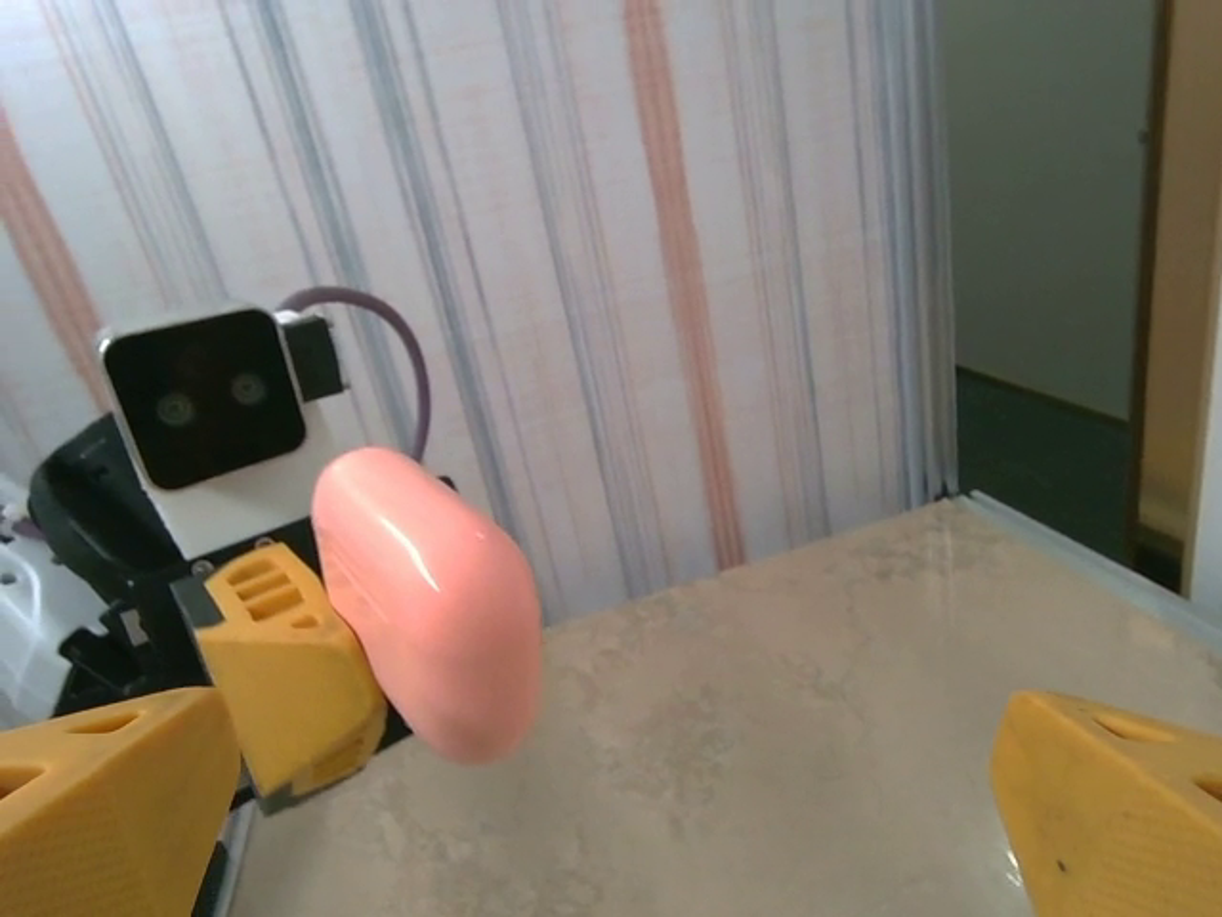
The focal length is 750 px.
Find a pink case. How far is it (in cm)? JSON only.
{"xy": [426, 577], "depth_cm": 11.2}
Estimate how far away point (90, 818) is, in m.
0.071
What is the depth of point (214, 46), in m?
0.585
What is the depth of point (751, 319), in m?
0.761
